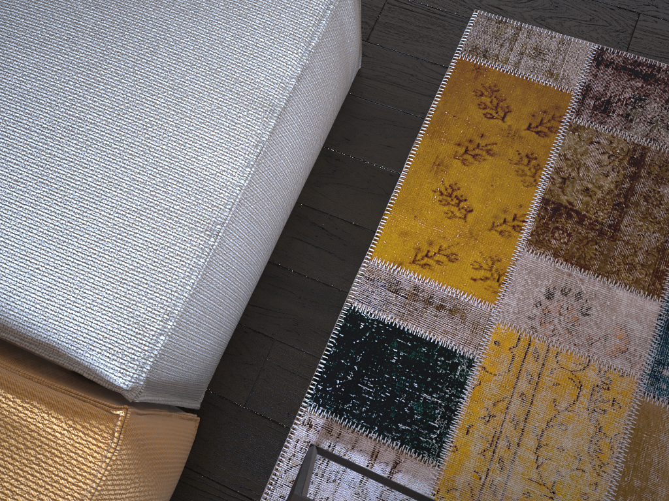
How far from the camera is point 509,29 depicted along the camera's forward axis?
139 cm

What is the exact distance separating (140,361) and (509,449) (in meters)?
0.70

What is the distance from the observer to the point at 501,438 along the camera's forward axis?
1116mm

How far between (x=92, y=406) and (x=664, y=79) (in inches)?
53.2

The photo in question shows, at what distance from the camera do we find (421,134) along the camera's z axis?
133cm

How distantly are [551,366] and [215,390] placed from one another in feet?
2.23

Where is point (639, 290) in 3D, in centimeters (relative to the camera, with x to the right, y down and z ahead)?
(62, 7, 118)

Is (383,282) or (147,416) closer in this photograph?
(147,416)

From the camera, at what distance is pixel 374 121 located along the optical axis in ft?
4.45

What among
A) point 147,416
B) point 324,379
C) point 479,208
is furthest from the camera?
point 479,208

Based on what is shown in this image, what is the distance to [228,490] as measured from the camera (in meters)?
1.13

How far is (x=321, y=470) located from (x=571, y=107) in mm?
963

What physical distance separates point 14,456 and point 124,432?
149 mm

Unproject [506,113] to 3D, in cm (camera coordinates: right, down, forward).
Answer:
(39, -32, 132)

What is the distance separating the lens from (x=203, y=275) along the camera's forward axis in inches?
36.9

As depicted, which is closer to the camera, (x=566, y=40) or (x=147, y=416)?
(x=147, y=416)

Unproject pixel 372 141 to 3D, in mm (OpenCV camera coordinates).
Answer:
(88, -260, 1338)

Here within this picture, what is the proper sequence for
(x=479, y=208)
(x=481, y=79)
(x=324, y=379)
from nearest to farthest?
(x=324, y=379), (x=479, y=208), (x=481, y=79)

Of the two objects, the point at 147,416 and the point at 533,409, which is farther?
the point at 533,409

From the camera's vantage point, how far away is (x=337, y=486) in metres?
1.11

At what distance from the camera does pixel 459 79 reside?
53.5 inches

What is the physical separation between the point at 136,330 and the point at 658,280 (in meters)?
1.01

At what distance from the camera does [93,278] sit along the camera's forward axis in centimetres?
90
